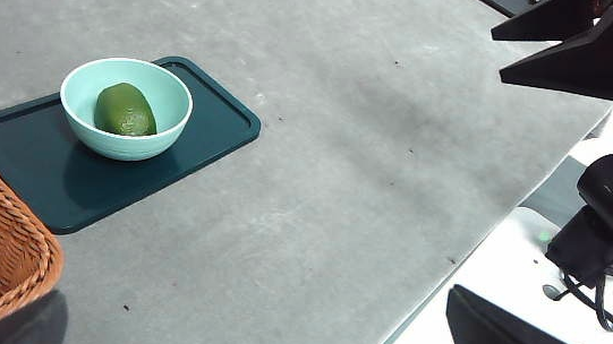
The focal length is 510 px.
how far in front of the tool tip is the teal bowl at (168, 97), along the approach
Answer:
16.8in
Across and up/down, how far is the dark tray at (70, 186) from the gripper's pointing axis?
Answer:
left: 6.9in / down: 4.0in
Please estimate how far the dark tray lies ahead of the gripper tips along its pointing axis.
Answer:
13.3in
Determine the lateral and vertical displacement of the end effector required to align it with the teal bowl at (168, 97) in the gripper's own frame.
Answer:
left: 3.8in / down: 1.5in
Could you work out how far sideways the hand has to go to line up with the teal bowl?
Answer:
left: 3.8in
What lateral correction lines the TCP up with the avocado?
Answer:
left: 5.2in
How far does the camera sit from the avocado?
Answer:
19.6in
